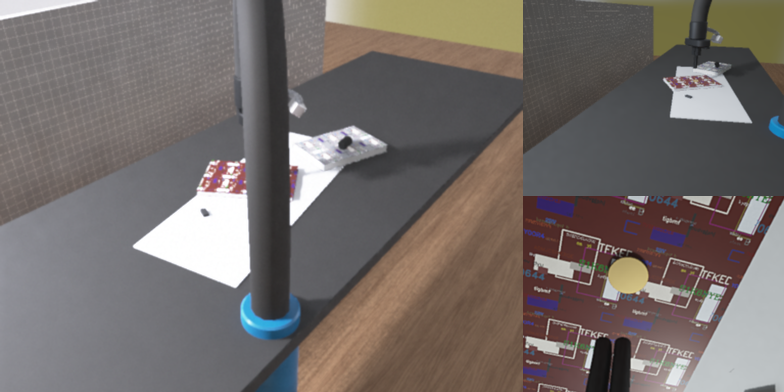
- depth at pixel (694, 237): 162 millimetres
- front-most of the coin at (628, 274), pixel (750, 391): The coin at (628, 274)
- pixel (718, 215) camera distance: 157 millimetres
